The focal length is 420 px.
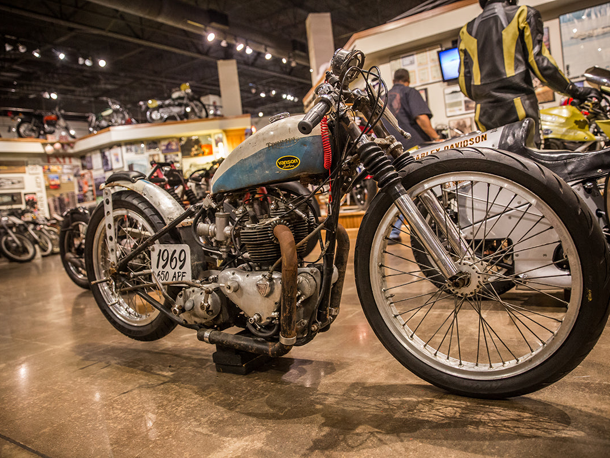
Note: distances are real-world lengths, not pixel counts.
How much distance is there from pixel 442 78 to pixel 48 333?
19.2 feet

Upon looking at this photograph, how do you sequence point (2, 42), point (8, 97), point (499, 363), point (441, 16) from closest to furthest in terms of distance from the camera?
point (499, 363) < point (441, 16) < point (2, 42) < point (8, 97)

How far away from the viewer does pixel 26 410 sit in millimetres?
1763

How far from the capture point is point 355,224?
526 centimetres

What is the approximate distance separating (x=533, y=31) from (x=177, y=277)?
8.91 feet

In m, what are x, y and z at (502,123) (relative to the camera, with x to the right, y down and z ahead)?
(1.35, -0.72, 2.80)

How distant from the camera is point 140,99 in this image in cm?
1930

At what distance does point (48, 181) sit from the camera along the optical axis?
12471mm

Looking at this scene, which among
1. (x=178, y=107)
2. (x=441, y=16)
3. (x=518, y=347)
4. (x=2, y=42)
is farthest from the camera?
(x=178, y=107)

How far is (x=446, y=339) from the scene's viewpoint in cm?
202

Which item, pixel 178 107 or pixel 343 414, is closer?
pixel 343 414

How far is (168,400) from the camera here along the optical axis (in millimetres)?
1724

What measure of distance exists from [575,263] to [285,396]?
3.67 feet

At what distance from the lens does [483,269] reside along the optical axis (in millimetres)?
1409

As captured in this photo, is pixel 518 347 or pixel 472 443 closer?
pixel 472 443

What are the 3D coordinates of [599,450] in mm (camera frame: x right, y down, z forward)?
(782, 585, 1080)

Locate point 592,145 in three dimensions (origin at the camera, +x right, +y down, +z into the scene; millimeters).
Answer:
(2722, -793, 3860)

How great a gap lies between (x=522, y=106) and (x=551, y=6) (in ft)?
12.2

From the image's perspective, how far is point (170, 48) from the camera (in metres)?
12.8

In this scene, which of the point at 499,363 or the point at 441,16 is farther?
the point at 441,16

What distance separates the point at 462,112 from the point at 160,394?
584 cm

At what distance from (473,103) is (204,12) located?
7648 millimetres

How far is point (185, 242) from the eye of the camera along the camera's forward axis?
2.08 meters
